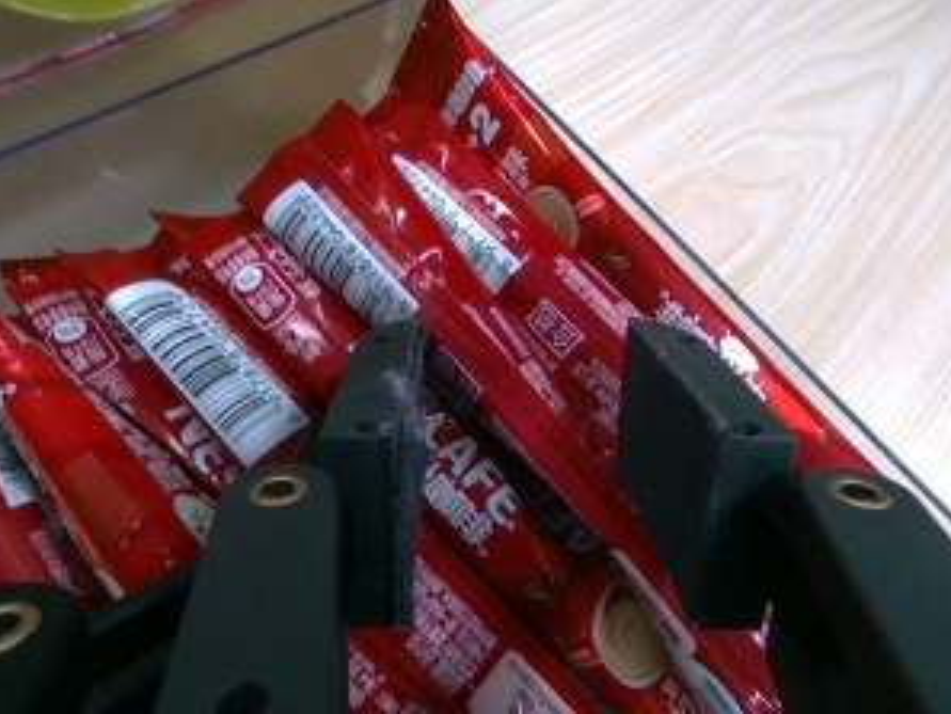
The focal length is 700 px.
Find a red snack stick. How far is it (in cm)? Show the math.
Location: (292, 308)
Edge pixels: (239, 310), (291, 257)
Span in pixels = √((291 - 239)² + (310 - 257)²) = 74 px
Real span ≈ 1.3 cm
Depth = focal length × real span / span in pixels = 700 × 1.3 / 74 = 12.3 cm
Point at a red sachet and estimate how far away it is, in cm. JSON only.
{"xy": [8, 539], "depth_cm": 9.3}
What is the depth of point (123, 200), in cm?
12.3
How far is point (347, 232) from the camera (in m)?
0.113
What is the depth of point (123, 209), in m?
0.125
